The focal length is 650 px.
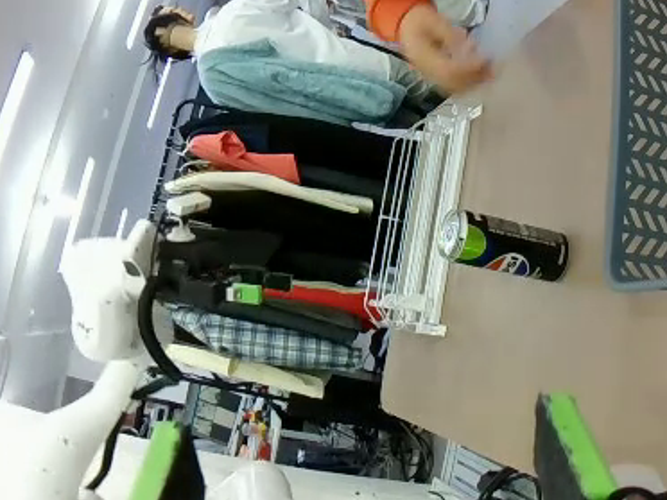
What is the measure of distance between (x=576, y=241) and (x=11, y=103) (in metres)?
3.164

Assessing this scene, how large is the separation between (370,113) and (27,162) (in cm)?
215.6

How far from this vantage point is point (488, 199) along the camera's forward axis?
900mm

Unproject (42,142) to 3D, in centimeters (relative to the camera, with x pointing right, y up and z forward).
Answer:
(-172.7, 60.3, 353.6)

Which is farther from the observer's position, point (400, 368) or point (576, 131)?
point (400, 368)

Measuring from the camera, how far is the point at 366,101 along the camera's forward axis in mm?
2335

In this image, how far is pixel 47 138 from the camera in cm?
360.0

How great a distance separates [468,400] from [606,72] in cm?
44.4

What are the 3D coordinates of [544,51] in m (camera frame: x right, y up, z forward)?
(0.285, 0.269, 0.821)

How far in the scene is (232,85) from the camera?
2.308 m

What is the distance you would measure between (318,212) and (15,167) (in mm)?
2111

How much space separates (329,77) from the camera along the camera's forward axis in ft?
7.529

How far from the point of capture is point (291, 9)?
2.324 metres

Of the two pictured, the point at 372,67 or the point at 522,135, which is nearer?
the point at 522,135

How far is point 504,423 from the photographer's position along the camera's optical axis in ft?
2.328

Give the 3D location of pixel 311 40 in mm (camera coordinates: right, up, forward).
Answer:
(-89, 768, 2302)

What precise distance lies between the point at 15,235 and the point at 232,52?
200.1 centimetres

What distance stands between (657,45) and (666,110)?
0.052 metres

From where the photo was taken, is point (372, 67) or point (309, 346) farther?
point (372, 67)

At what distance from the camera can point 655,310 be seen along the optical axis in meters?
0.506

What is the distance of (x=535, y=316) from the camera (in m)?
0.705

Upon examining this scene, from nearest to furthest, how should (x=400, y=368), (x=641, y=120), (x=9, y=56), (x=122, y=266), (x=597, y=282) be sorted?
(x=641, y=120)
(x=597, y=282)
(x=122, y=266)
(x=400, y=368)
(x=9, y=56)

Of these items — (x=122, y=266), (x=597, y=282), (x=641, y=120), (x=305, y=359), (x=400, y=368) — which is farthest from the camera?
(x=305, y=359)
